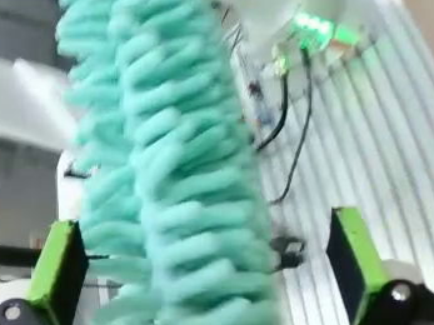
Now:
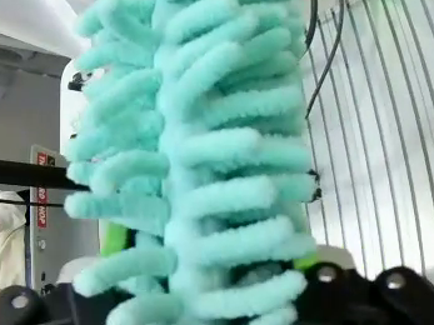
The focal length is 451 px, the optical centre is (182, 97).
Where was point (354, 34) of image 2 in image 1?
[324, 107]
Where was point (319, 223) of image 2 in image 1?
[309, 285]
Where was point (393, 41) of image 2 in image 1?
[361, 109]
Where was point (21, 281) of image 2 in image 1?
out of view
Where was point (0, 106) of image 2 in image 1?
out of view
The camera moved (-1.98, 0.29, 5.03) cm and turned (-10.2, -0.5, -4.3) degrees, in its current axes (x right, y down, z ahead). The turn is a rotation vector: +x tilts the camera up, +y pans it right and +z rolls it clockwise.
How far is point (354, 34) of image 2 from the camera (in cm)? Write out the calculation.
Same point in image 1: (324, 107)
Lens distortion: too large to triangulate
Depth by eye ≈ 64.6 cm
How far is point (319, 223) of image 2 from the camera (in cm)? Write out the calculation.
Same point in image 1: (309, 285)
Lens distortion: too large to triangulate
Depth by eye ≈ 64.4 cm
